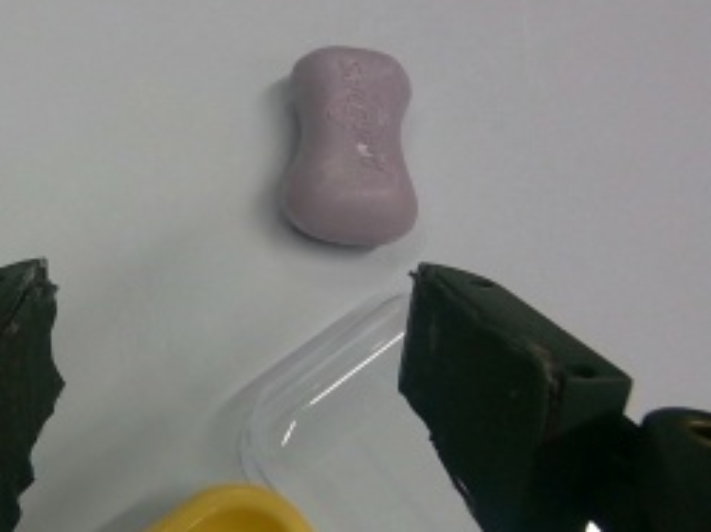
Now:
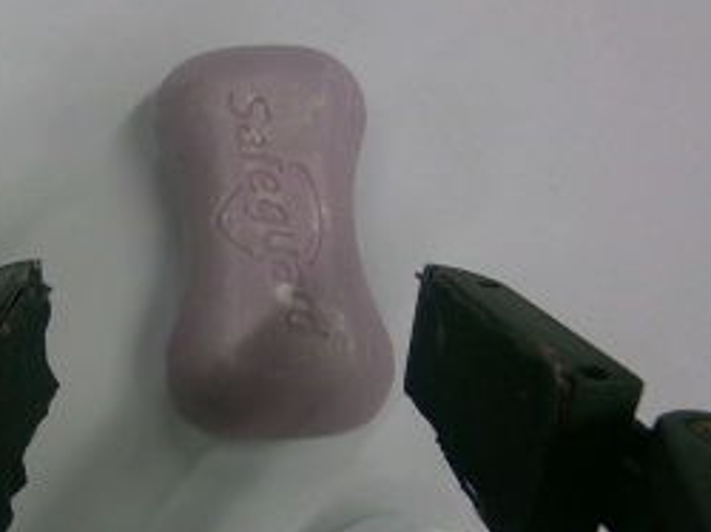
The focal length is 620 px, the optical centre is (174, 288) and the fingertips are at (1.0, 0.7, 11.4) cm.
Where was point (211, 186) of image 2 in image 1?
[325, 98]
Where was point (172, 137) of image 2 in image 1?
[301, 85]
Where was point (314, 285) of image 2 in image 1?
[377, 148]
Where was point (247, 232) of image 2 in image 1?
[344, 119]
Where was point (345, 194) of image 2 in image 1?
[398, 117]
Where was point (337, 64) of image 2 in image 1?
[397, 62]
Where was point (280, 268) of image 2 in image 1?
[359, 138]
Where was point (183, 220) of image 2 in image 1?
[304, 118]
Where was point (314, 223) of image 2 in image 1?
[380, 121]
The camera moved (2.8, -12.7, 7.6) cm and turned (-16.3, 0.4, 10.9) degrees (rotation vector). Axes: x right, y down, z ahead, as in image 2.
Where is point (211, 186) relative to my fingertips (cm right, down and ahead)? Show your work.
Match in image 1: (325, 98)
Lens distortion: small
With the camera's turn undone = (325, 98) rotated by (16.3, -0.4, -10.9) degrees = (280, -149)
Shift in y = -149 - 186 = -335 px
Pixels from centre = -149 - 288 = -437 px
Depth = (focal length × move down - pixels from centre × move ahead) / shift = (620 × (-12.7) - (-437) × 7.6) / (-335) = (-7874 - (-3321.2)) / (-335) = -4552.8 / (-335) = 13.6 cm
Right of the camera = (x - centre x) × depth / focal length = (211 - 174) × 13.6 / 620 = 0.8 cm
Down from the camera = (y - centre y) × depth / focal length = (186 - 288) × 13.6 / 620 = -2.2 cm
From the fingertips = (right, down, depth) - fingertips = (0.8, -2.2, 13.6) - (1.0, 0.7, 11.4) = (-0.2, -2.9, 2.2) cm
Would closing now pinch that exact spot? no
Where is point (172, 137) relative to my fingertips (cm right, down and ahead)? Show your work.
Match in image 1: (301, 85)
Lens distortion: small
With the camera's turn undone = (301, 85) rotated by (16.3, -0.4, -10.9) degrees = (251, -160)
Shift in y = -160 - 137 = -297 px
Pixels from centre = -160 - 288 = -448 px
Depth = (focal length × move down - pixels from centre × move ahead) / shift = (620 × (-12.7) - (-448) × 7.6) / (-297) = (-7874 - (-3404.8)) / (-297) = -4469.2 / (-297) = 15.0 cm
Right of the camera = (x - centre x) × depth / focal length = (172 - 174) × 15.0 / 620 = 0.0 cm
Down from the camera = (y - centre y) × depth / focal length = (137 - 288) × 15.0 / 620 = -3.7 cm
From the fingertips = (right, down, depth) - fingertips = (0.0, -3.7, 15.0) - (1.0, 0.7, 11.4) = (-1.0, -4.4, 3.6) cm
Would closing now pinch that exact spot? no
